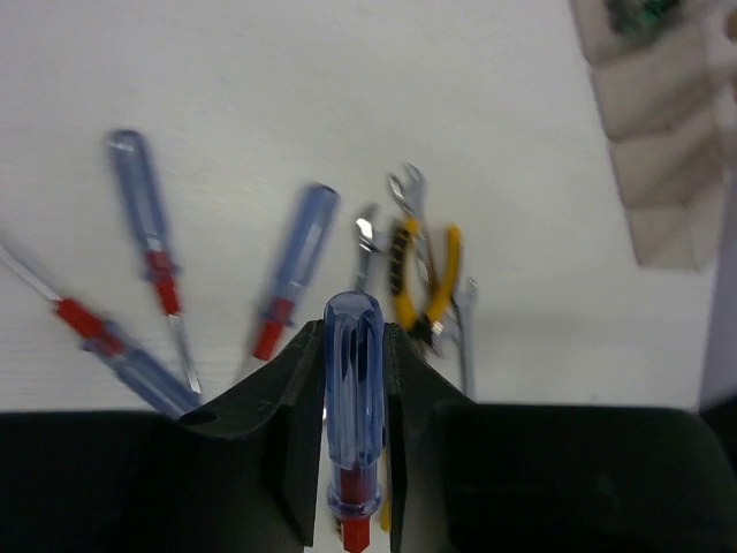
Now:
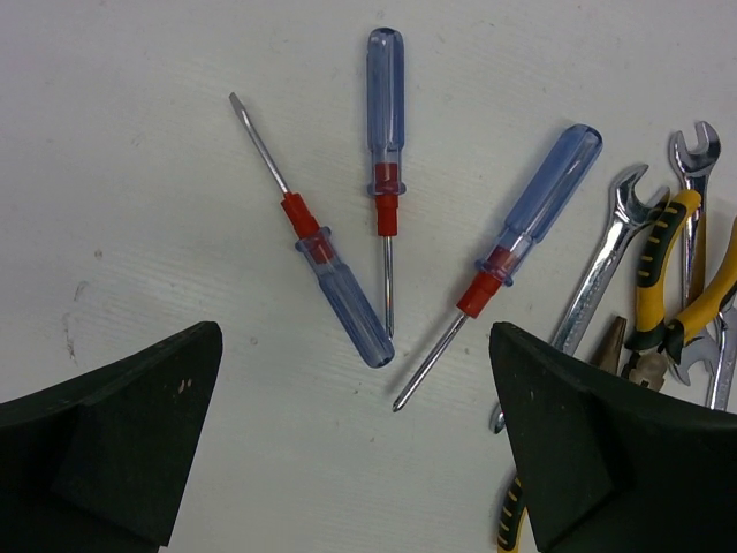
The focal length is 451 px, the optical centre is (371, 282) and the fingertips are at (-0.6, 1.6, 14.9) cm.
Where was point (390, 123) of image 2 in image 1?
[149, 215]
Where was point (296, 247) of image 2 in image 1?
[83, 348]
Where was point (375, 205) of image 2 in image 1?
[155, 287]
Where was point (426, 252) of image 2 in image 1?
[216, 315]
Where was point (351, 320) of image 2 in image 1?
[160, 400]
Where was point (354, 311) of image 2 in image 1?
[161, 391]
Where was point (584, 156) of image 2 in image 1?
[326, 208]
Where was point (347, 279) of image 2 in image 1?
[144, 364]
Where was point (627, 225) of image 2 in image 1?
[371, 253]
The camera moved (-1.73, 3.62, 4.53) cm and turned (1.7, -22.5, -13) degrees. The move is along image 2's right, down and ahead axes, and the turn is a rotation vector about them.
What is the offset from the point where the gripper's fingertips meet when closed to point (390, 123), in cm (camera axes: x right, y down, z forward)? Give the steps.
In image 1: (149, 215)
Lens distortion: small
Corrected for the turn = (149, 215) rotated by (-1.7, 22.5, 13) degrees = (358, 210)
Shift in y = 210 − 123 = 87 px
Pixels from centre = 210 − 282 = -72 px
Depth = (focal length × move down − pixels from centre × move ahead) / shift = (451 × 3.62 − (-72) × 4.53) / 87 = (1632.62 − (-326.16)) / 87 = 1958.78 / 87 = 22.5 cm
Right of the camera = (x − centre x) × depth / focal length = (390 − 371) × 22.5 / 451 = 0.9 cm
Down from the camera = (y − centre y) × depth / focal length = (123 − 282) × 22.5 / 451 = -7.9 cm
Offset = (right, down, depth) − fingertips = (0.9, -7.9, 22.5) − (-0.6, 1.6, 14.9) = (1.5, -9.5, 7.6) cm
Is that point where the fingertips would close? no
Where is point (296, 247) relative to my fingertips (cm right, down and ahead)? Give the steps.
In image 1: (83, 348)
Lens distortion: small
Corrected for the turn = (83, 348) rotated by (-1.7, 22.5, 13) degrees = (282, 312)
Shift in y = 312 − 247 = 65 px
Pixels from centre = 312 − 282 = 30 px
Depth = (focal length × move down − pixels from centre × move ahead) / shift = (451 × 3.62 − 30 × 4.53) / 65 = (1632.62 − 135.9) / 65 = 1496.72 / 65 = 23.0 cm
Right of the camera = (x − centre x) × depth / focal length = (296 − 371) × 23.0 / 451 = -3.8 cm
Down from the camera = (y − centre y) × depth / focal length = (247 − 282) × 23.0 / 451 = -1.8 cm
Offset = (right, down, depth) − fingertips = (-3.8, -1.8, 23.0) − (-0.6, 1.6, 14.9) = (-3.2, -3.4, 8.1) cm
Is that point where the fingertips would close? no
